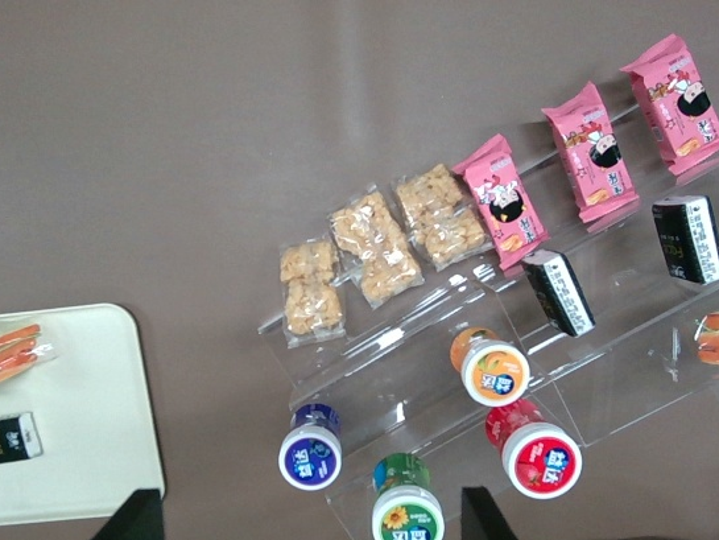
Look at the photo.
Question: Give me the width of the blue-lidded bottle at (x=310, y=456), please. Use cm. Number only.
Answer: 5.1

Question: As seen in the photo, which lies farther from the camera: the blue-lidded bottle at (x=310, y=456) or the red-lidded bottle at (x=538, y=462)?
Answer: blue-lidded bottle

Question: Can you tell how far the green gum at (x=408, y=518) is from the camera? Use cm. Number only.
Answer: 38.7

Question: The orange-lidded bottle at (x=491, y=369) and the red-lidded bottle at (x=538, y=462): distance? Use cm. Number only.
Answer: 8.6

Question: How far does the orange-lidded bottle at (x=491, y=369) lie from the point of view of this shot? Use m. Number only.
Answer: 0.429

